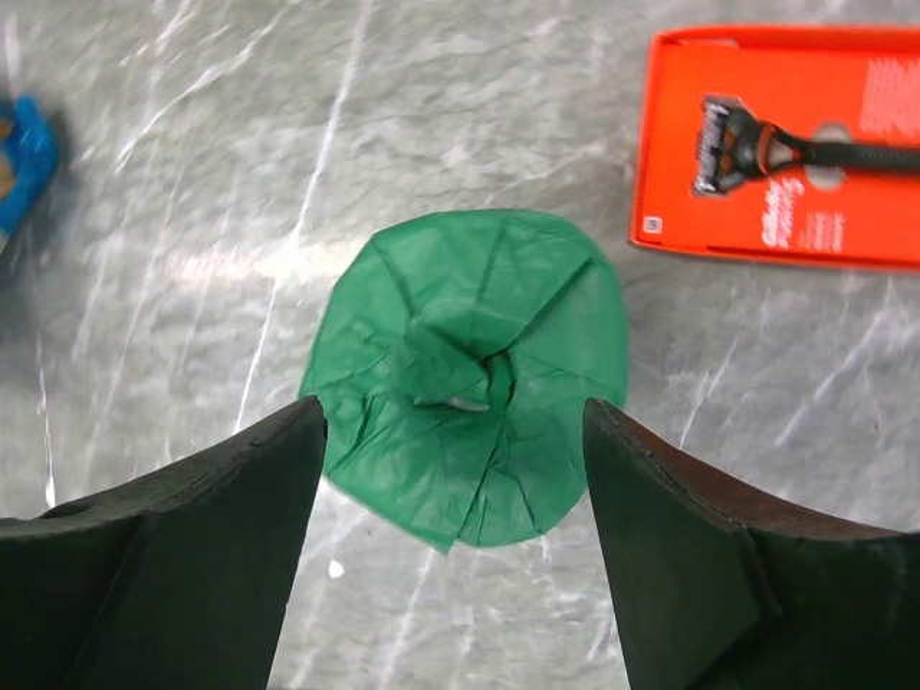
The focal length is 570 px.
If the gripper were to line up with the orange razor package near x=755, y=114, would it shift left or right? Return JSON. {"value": "right"}
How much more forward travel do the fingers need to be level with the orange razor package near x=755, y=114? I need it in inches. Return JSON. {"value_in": 6.6}
